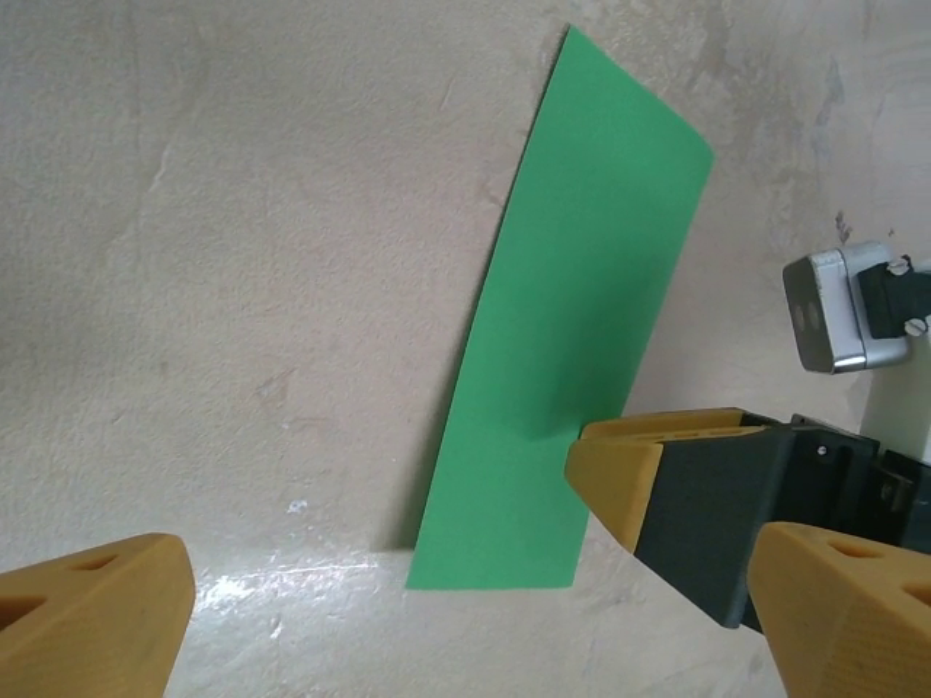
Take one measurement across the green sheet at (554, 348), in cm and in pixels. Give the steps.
Real size: about 20.6 cm
Endpoints: (474, 588), (641, 88)
Size in pixels = sqrt((641 - 474)^2 + (588 - 88)^2) = 527 px
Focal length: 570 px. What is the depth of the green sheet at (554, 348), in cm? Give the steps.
Depth = focal length * real size / size in pixels = 570 * 20.6 / 527 = 22.3 cm
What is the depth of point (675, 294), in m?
0.266
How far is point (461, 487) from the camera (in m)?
0.198
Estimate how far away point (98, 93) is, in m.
0.118
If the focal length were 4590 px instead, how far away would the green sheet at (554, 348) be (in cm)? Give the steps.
Depth = focal length * real size / size in pixels = 4590 * 20.6 / 527 = 179.4 cm
